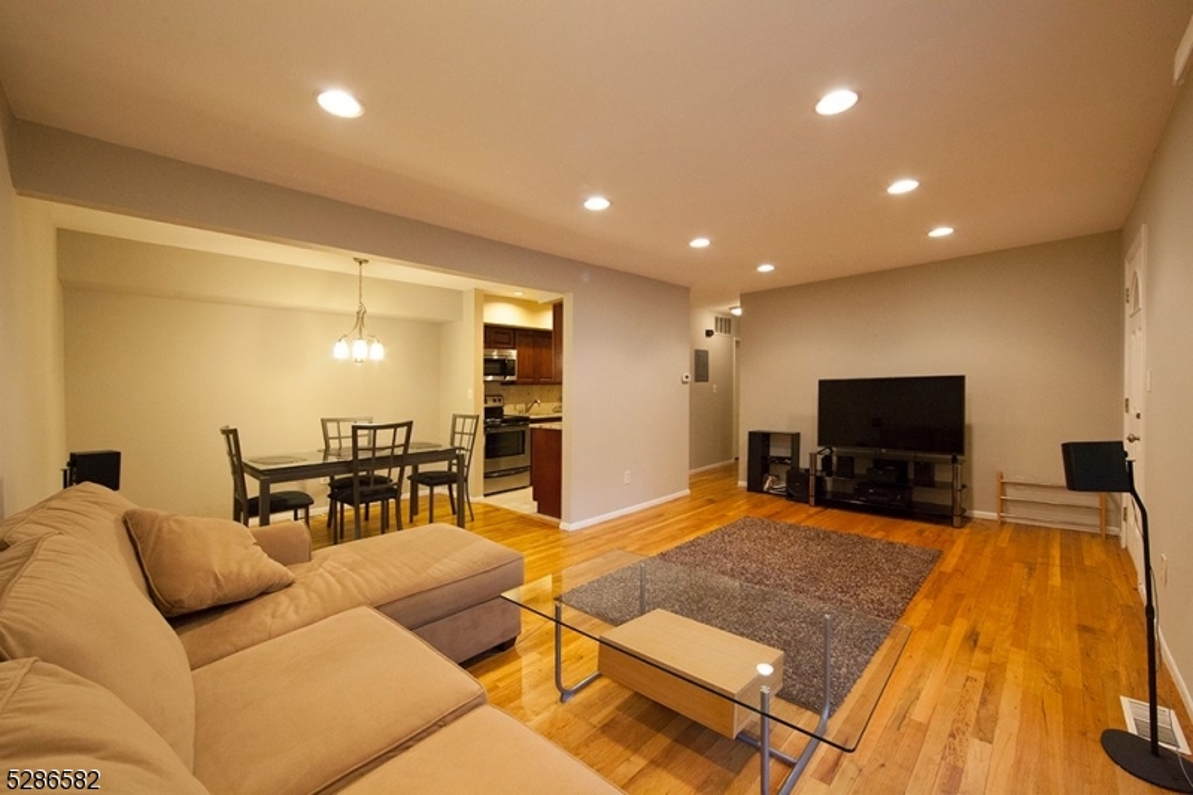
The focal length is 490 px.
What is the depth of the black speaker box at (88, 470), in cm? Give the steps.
Edge pixels: (63, 470), (121, 470)
Real span: about 29.6 cm
Apparent span = 121 - 63 = 58 px
Depth = focal length * real span / apparent span = 490 * 29.6 / 58 = 250.1 cm
